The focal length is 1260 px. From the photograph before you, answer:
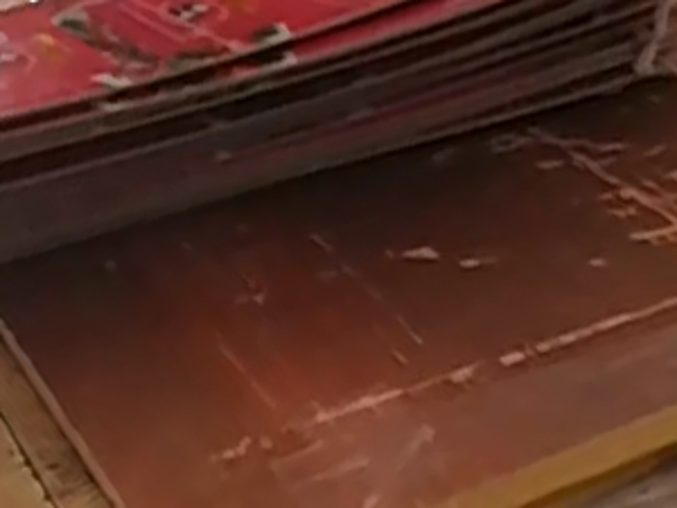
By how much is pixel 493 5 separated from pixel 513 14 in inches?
0.99

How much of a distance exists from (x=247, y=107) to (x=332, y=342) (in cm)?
12.2

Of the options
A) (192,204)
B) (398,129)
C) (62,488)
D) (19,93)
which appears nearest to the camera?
(62,488)

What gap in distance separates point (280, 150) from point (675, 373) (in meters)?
0.222

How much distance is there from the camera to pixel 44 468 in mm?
503

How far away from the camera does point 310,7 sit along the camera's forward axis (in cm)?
64.5

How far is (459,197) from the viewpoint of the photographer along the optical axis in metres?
0.692

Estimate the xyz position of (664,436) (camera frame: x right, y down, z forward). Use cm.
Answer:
(13.4, 7.5, 54.1)

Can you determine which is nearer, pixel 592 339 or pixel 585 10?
pixel 592 339

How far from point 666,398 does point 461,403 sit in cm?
8.8

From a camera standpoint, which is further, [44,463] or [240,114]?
[240,114]

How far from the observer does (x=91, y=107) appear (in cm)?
53.5

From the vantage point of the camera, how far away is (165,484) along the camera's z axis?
0.488 metres

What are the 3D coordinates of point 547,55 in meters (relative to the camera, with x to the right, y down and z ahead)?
(0.123, -0.118, 0.761)

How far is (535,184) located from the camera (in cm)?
71.3

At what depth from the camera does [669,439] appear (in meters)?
0.542

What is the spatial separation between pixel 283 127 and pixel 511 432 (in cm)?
20.3

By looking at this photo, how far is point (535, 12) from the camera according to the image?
73.0 centimetres

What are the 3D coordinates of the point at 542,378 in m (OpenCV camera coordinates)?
(0.087, 0.053, 0.560)

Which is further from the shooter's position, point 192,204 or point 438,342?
point 192,204

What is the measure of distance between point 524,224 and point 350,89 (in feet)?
0.377

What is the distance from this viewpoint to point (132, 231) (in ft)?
2.060

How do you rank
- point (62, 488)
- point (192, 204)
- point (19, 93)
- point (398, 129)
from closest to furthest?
1. point (62, 488)
2. point (19, 93)
3. point (192, 204)
4. point (398, 129)
